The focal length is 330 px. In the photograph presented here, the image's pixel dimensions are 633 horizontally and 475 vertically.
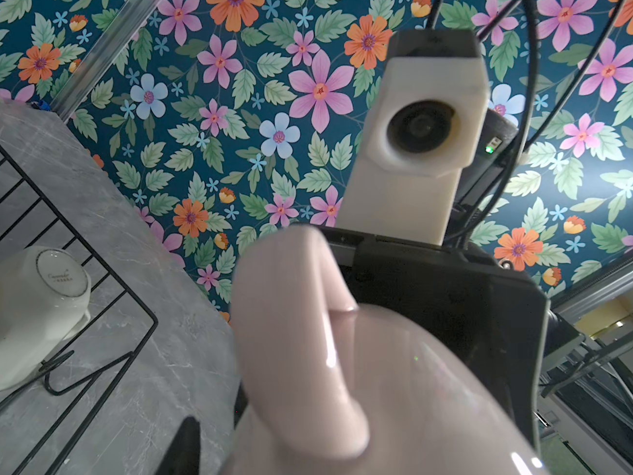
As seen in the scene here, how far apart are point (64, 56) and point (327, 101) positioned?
0.54 meters

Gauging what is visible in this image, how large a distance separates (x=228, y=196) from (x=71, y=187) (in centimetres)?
32.4

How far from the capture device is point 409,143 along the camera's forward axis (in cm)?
13.3

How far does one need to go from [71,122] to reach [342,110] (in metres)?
0.63

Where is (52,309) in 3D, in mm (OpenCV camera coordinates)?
(-204, 53, 215)

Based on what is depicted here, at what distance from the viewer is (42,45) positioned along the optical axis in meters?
0.51

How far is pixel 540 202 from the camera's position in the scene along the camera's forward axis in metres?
0.77

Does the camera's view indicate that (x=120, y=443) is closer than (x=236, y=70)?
Yes

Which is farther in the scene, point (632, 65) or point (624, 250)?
point (624, 250)

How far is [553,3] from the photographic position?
0.69 meters

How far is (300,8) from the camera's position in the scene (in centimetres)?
66.5

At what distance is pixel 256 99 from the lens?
2.288 feet

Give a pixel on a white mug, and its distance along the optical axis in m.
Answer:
(22, 319), 0.204 m

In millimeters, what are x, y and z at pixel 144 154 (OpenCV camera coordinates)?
(-409, -185, 711)

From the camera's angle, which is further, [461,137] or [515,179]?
[515,179]

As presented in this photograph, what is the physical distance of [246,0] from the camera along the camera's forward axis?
0.66 m

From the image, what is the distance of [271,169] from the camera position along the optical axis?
2.392 ft

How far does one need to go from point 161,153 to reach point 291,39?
36.6 centimetres
